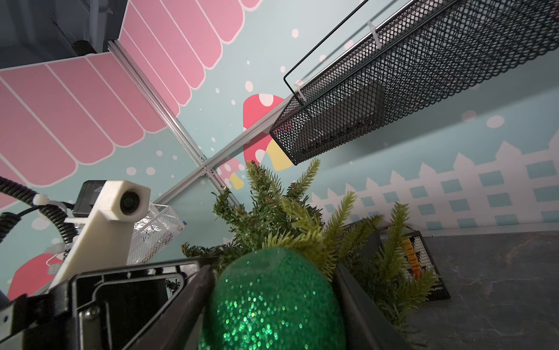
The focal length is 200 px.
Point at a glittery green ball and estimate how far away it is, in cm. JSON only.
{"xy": [274, 306], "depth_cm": 6.7}
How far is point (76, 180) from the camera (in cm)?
56.4
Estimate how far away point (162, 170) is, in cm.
72.6
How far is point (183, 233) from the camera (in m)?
0.715
